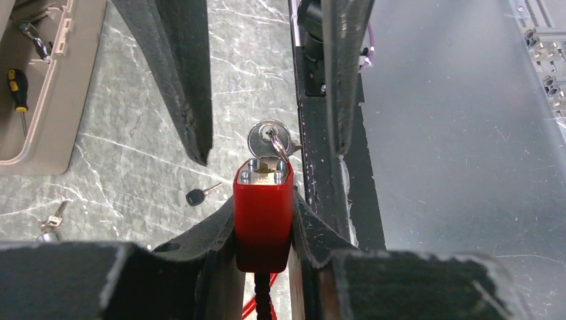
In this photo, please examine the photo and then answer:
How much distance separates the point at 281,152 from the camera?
97 millimetres

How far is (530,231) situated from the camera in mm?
487

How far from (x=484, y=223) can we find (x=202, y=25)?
0.556m

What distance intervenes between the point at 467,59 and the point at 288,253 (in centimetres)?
68.1

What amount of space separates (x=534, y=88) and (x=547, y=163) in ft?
0.538

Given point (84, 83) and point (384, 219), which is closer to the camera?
point (384, 219)

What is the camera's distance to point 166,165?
0.498 metres

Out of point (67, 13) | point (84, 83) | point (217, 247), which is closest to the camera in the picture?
point (217, 247)

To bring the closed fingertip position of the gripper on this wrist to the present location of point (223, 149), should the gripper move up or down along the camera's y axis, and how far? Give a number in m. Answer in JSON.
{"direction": "up", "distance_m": 0.040}

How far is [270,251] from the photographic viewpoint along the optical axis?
9.0cm

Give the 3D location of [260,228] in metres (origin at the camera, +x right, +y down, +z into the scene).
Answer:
(-0.007, 0.020, 0.088)

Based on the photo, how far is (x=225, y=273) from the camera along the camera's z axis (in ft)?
0.282

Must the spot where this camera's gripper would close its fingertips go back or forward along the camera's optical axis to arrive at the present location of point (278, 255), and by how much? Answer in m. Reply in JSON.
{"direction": "back", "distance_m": 0.058}

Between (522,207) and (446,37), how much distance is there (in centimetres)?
37.2

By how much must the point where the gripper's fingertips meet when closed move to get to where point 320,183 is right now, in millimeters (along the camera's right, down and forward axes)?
(72, 19, 349)

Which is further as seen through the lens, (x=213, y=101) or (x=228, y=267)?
(x=213, y=101)

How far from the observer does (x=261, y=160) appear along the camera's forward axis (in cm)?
9.8

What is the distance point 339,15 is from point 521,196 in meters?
0.604

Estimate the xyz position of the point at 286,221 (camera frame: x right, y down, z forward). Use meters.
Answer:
(0.001, 0.018, 0.089)

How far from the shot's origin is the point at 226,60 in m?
0.572

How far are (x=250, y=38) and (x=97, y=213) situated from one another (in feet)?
1.419

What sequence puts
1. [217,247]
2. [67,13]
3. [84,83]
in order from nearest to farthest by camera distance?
[217,247] → [67,13] → [84,83]

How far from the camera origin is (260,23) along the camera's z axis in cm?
60.6

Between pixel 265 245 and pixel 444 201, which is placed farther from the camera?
pixel 444 201

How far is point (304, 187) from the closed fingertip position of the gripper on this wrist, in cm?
35.1

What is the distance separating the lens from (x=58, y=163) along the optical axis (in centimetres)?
45.6

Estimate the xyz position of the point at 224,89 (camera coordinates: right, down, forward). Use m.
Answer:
(-0.110, -0.140, 0.552)
